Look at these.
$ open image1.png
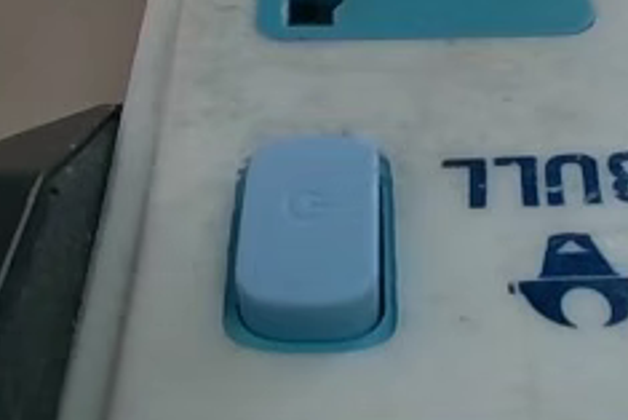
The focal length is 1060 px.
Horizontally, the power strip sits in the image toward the right.
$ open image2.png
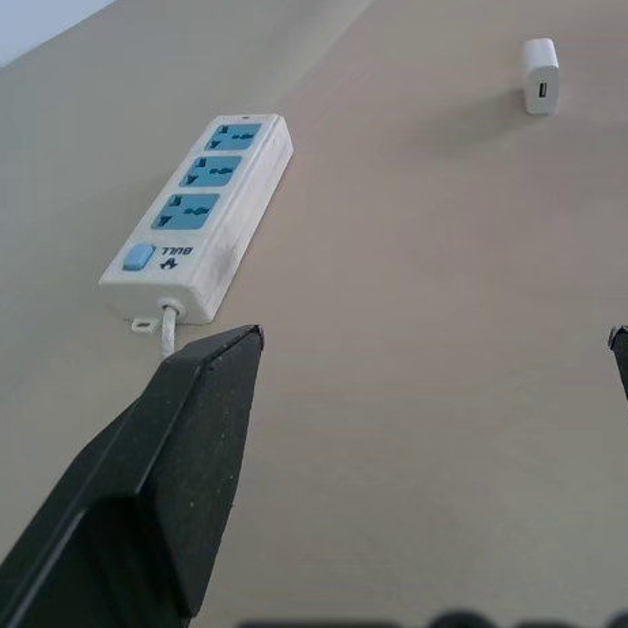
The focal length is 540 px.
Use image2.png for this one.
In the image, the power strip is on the left.
